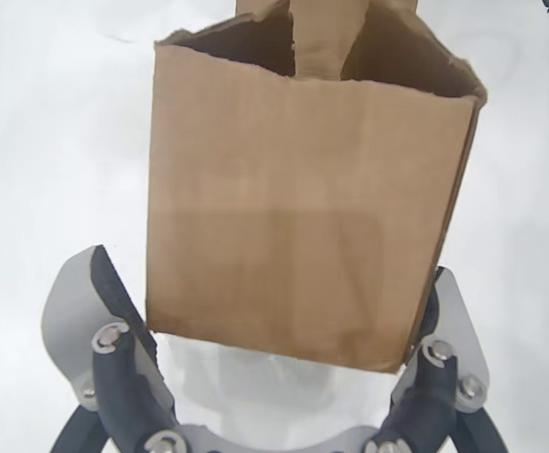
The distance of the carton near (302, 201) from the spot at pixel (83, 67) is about 207 mm.
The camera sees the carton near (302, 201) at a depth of 84 mm.
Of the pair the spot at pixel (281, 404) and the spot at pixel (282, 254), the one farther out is the spot at pixel (281, 404).
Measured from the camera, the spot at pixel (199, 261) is 90 mm away.
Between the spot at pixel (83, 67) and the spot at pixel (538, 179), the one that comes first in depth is the spot at pixel (538, 179).
